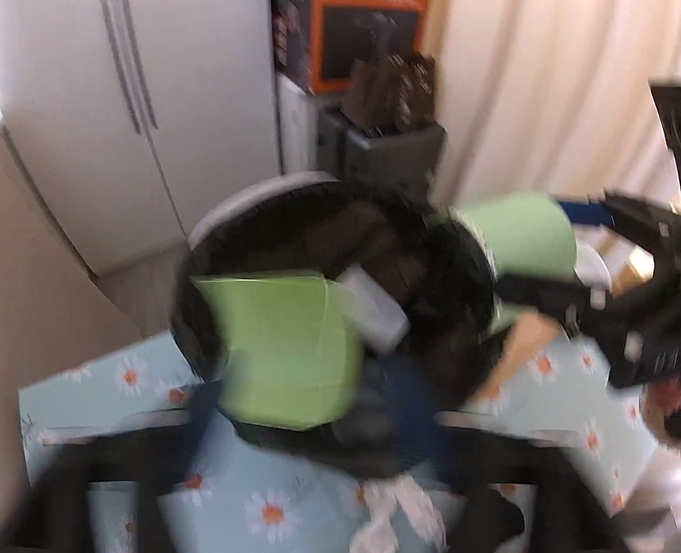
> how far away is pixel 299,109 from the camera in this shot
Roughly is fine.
approximately 1027 millimetres
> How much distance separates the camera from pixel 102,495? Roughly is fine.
approximately 237 millimetres
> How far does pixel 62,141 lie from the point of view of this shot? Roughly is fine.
approximately 721 millimetres
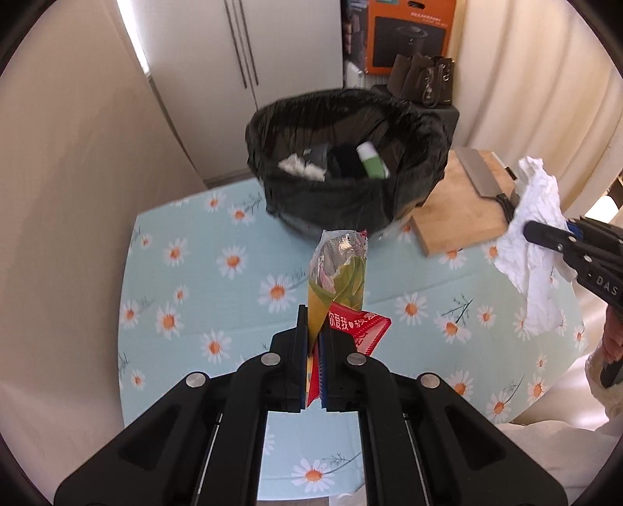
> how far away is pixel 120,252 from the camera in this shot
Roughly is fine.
approximately 431 millimetres
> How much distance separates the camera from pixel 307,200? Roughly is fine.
approximately 247 millimetres
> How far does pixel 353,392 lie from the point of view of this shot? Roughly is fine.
approximately 65 millimetres
